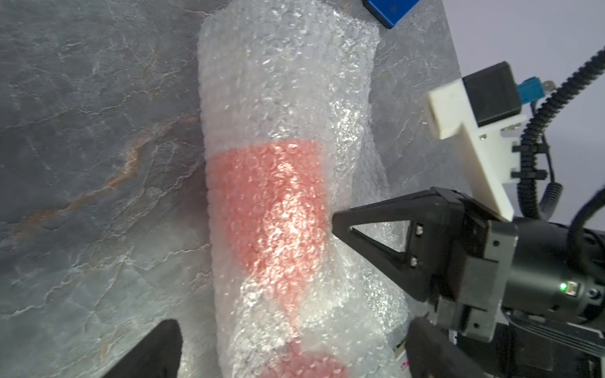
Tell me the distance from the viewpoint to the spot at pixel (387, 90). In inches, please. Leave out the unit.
16.0
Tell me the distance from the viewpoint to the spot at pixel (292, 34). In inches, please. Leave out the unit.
6.6
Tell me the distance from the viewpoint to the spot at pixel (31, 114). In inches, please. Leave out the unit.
6.3
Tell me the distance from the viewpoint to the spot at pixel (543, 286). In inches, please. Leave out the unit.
6.4
